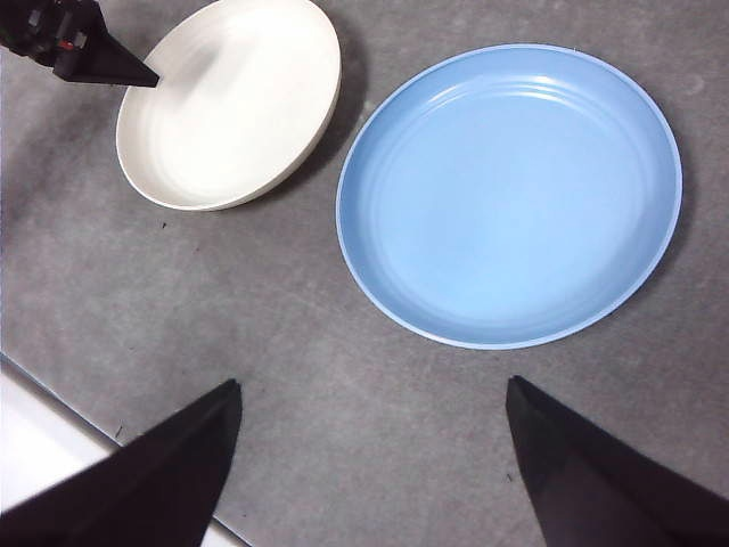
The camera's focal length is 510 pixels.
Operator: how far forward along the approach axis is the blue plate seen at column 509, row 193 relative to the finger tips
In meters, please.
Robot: 0.22 m
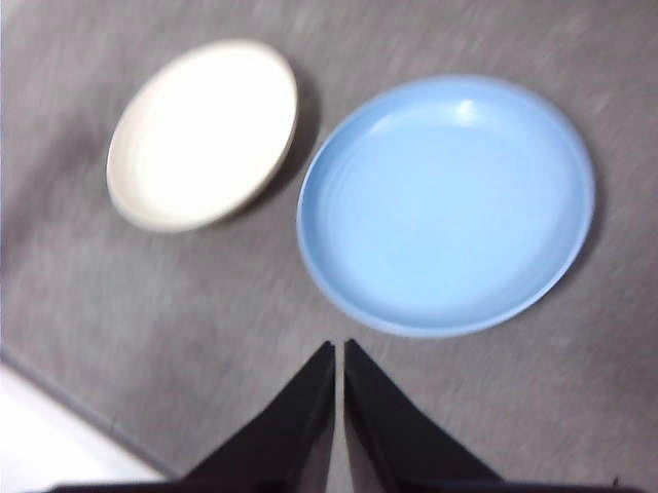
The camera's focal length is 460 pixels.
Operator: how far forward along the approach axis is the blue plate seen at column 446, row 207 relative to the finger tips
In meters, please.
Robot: 0.22 m
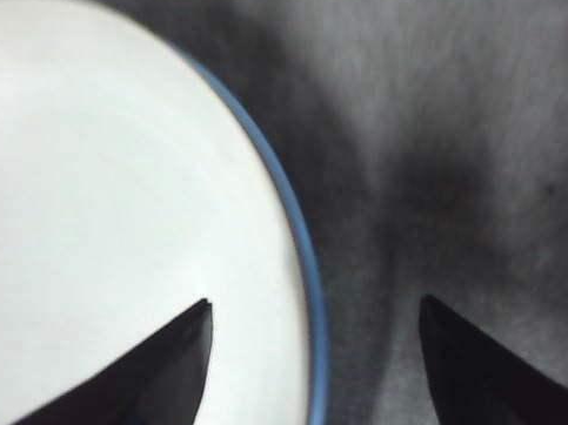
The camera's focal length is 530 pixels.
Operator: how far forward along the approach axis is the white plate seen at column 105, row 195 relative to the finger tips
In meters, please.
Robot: 0.06 m
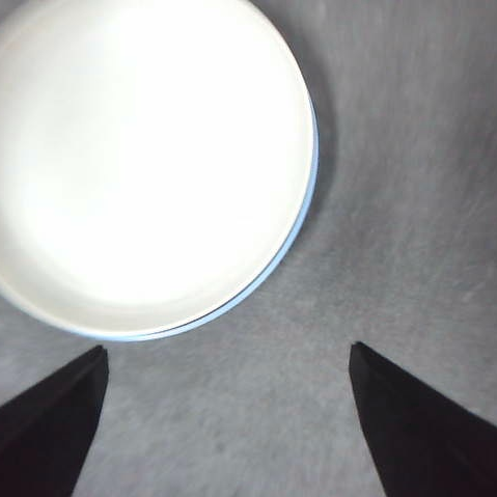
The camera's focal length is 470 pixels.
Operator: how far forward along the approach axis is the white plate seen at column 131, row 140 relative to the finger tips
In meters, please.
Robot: 0.19 m
